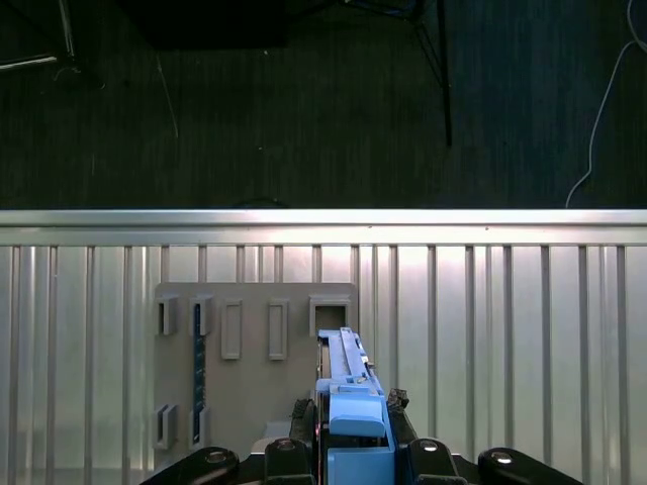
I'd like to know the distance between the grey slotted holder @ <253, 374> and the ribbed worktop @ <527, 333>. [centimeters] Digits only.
28.4

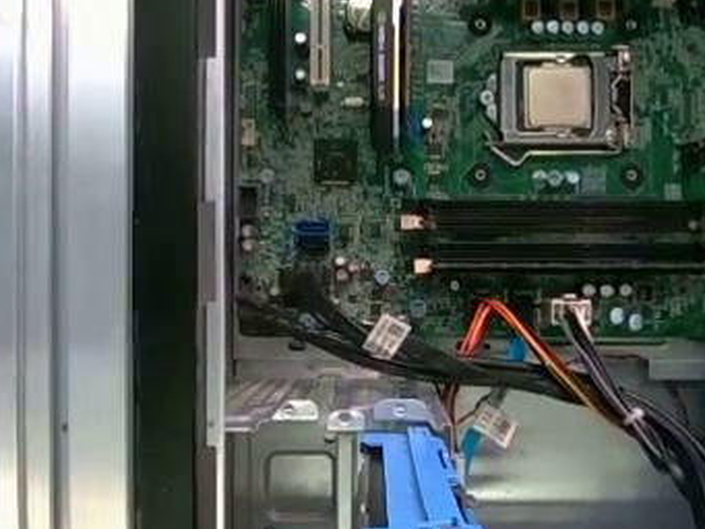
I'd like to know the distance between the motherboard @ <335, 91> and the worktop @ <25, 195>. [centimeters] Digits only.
16.9

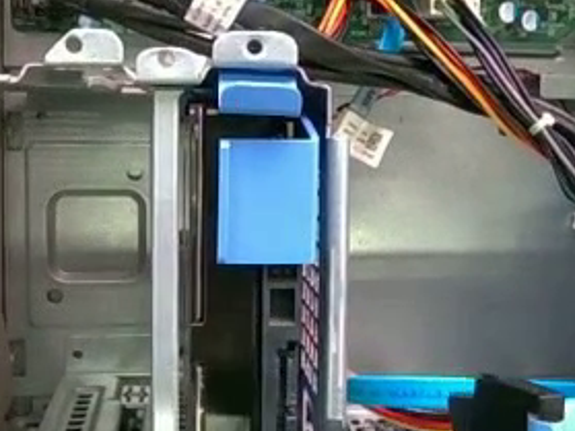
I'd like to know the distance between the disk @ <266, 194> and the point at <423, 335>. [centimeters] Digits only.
19.7

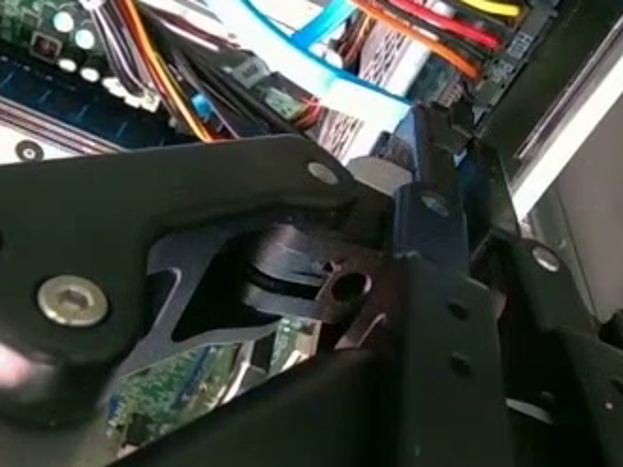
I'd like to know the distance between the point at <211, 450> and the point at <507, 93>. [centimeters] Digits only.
11.5

